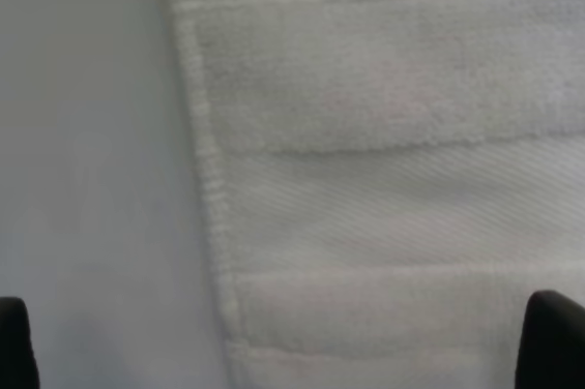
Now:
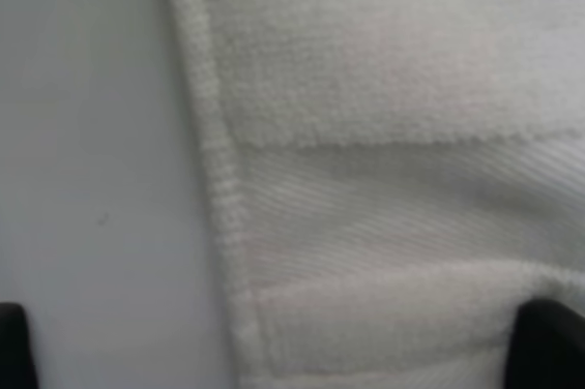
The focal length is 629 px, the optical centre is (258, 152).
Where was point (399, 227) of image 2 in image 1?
[348, 224]
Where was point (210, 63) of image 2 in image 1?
[202, 91]
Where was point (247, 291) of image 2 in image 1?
[229, 272]
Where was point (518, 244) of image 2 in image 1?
[444, 242]
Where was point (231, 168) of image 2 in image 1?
[218, 171]
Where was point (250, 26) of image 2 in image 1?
[232, 64]
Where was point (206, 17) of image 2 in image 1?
[200, 57]
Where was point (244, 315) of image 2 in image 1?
[226, 292]
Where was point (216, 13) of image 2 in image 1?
[208, 55]
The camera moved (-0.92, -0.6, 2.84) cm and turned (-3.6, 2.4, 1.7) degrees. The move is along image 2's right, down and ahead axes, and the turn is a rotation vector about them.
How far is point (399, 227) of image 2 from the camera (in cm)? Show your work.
Match in image 1: (348, 224)
Lens distortion: small
Without the rotation = (348, 224) rotated by (3.6, -2.4, -1.7) degrees = (322, 182)
Disparity in x = 322 − 399 = -77 px
Pixels from centre = 322 − 258 = 64 px
Depth = (focal length × move right − pixels from centre × move ahead) ÷ disparity = (629 × (-0.92) − 64 × 2.84) ÷ (-77) = (-578.68 − 181.76) ÷ (-77) = -760.44 ÷ (-77) = 9.9 cm
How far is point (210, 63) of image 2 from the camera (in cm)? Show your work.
Match in image 1: (202, 91)
Lens distortion: small
Without the rotation = (202, 91) rotated by (3.6, -2.4, -1.7) degrees = (172, 53)
Disparity in x = 172 − 210 = -38 px
Pixels from centre = 172 − 258 = -86 px
Depth = (focal length × move right − pixels from centre × move ahead) ÷ disparity = (629 × (-0.92) − (-86) × 2.84) ÷ (-38) = (-578.68 − (-244.24)) ÷ (-38) = -334.44 ÷ (-38) = 8.8 cm
